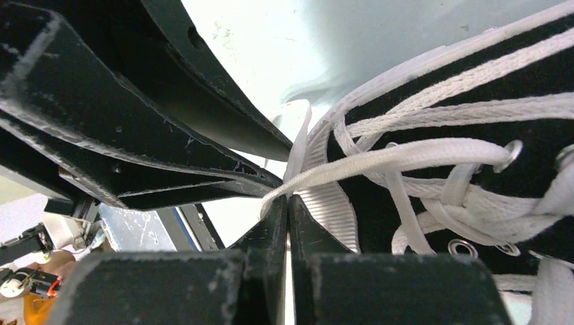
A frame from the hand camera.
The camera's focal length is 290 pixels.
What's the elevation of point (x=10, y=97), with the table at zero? 13.8 centimeters
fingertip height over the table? 4.8 centimeters
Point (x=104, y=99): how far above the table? 12.0 centimeters
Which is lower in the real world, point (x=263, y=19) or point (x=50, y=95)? point (x=263, y=19)
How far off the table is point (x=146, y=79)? 9.1 centimeters
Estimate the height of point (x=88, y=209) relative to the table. 12.3 centimeters
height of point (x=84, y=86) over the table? 12.4 centimeters
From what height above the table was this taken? 14.5 centimeters
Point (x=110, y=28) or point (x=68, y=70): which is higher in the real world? point (x=68, y=70)
